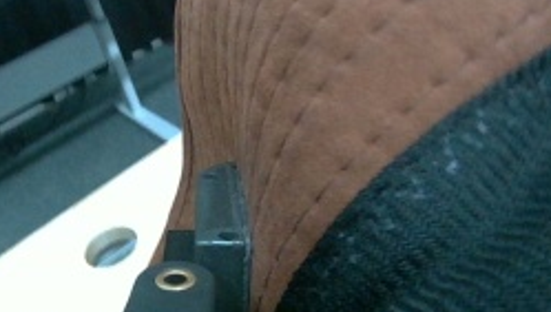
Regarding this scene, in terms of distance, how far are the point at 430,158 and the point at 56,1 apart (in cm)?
199.4

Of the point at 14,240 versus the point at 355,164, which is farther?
the point at 14,240

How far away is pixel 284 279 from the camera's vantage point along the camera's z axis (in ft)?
0.25

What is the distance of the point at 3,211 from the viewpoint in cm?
150.4

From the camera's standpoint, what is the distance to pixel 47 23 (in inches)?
69.94

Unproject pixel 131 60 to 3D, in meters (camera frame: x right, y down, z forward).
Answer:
(-0.692, -0.458, 2.267)

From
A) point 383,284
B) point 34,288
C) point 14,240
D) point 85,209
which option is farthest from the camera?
point 14,240

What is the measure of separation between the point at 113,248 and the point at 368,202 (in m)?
0.38

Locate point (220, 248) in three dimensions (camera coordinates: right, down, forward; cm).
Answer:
(-1.0, 1.7, 8.7)

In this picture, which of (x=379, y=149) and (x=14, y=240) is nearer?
(x=379, y=149)

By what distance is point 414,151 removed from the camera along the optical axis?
65mm

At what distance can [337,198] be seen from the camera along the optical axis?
0.231 feet

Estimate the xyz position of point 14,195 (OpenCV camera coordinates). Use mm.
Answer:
(-915, 137, 1567)

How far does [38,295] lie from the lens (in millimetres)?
374

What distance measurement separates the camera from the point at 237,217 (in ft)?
0.31

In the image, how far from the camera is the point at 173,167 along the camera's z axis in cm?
48.7

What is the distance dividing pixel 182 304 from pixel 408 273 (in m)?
0.03

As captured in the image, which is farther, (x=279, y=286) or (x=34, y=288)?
(x=34, y=288)

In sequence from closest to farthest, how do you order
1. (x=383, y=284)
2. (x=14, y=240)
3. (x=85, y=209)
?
(x=383, y=284), (x=85, y=209), (x=14, y=240)

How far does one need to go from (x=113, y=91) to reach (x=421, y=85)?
6.977 ft

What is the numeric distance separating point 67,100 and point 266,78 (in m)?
2.23

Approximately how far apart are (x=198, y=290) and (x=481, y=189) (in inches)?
1.61

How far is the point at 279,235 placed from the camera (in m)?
0.08
